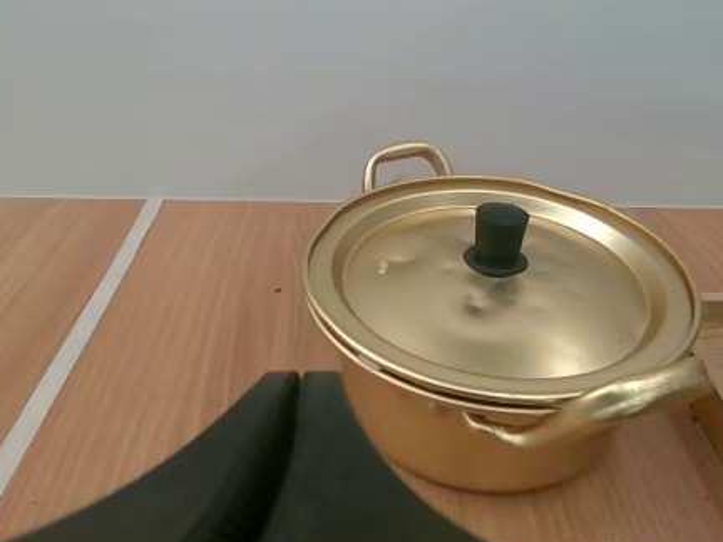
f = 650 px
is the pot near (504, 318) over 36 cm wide no
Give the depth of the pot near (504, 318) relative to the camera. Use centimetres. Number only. 25.5
